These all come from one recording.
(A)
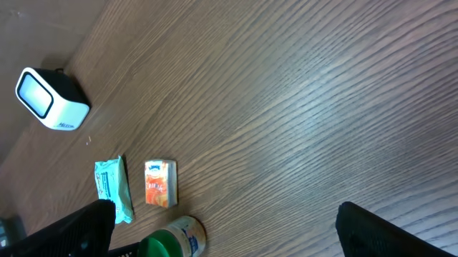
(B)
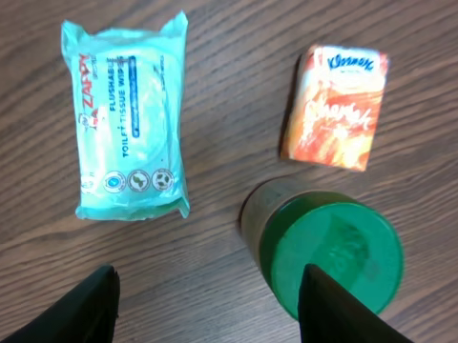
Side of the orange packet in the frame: right.
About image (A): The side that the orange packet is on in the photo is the left.
